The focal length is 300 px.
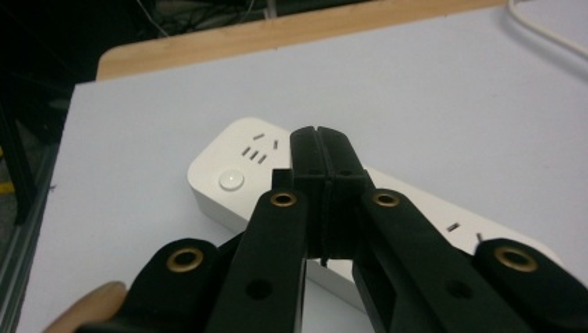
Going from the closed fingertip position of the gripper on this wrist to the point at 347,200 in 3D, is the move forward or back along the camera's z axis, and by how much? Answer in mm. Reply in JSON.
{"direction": "back", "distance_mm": 28}

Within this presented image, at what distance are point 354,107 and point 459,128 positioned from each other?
87 mm

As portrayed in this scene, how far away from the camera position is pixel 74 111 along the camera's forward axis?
0.277m

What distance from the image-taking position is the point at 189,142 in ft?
0.811

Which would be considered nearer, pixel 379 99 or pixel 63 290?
pixel 63 290

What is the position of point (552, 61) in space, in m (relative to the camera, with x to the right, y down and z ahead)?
(0.250, -0.102, 0.289)

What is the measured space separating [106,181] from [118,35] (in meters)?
1.286

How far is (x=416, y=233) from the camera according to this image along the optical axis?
65 millimetres

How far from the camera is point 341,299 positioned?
0.167 m

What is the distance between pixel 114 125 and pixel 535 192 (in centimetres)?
33.3

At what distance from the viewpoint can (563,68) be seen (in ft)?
0.923

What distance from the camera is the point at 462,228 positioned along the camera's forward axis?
0.519 feet

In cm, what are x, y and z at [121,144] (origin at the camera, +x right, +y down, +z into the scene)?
(-14.3, -1.8, 24.8)

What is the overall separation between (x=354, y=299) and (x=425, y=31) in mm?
304

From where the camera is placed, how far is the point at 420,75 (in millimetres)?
286

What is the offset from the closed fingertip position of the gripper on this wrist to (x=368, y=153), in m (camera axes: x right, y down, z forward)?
(0.047, -0.012, 0.120)

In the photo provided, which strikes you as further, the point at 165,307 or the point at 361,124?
the point at 361,124

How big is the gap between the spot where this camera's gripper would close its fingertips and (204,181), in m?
0.098

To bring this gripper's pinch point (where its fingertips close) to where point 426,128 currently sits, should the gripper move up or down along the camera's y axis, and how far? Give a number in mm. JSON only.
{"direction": "up", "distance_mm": 33}

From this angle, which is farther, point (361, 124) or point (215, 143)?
point (361, 124)

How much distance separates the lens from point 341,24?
387mm

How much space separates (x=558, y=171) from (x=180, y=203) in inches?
10.61

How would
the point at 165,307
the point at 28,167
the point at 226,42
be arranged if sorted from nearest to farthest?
the point at 165,307 < the point at 226,42 < the point at 28,167

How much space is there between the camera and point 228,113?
266 mm

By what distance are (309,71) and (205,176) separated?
0.166m

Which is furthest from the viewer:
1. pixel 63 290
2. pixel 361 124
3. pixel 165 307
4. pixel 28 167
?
pixel 28 167

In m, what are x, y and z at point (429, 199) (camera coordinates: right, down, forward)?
(0.077, 0.018, 0.171)
